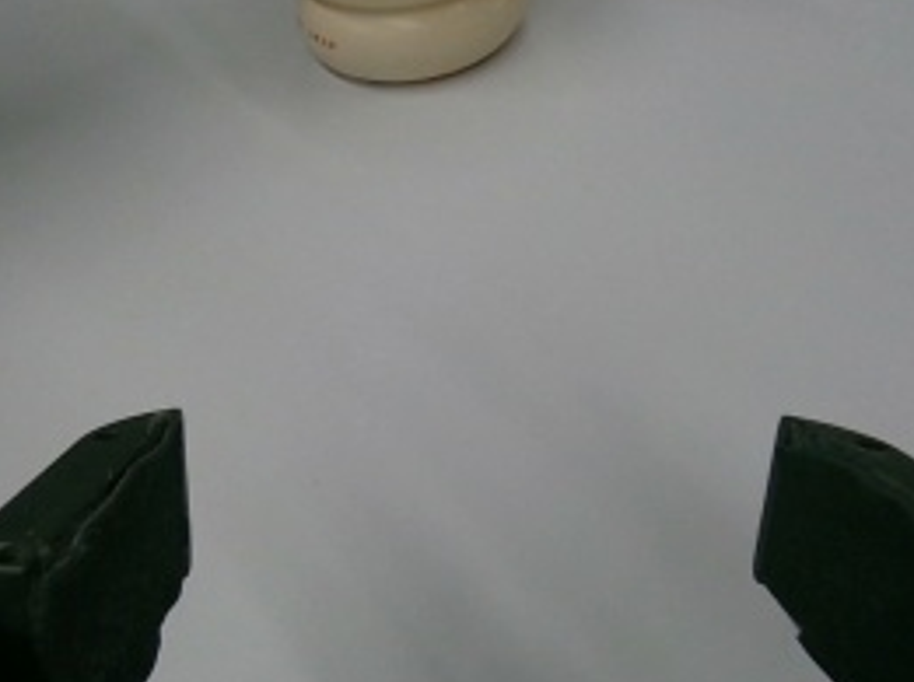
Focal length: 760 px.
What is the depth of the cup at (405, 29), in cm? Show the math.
Physical size ≈ 8.9 cm
Endpoints: (306, 29), (516, 29)
Apparent size = 516 - 306 = 210 px
Depth = focal length * physical size / apparent size = 760 * 8.9 / 210 = 32.2 cm
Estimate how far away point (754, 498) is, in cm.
19.2
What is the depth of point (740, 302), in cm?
23.1
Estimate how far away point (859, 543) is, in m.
0.080
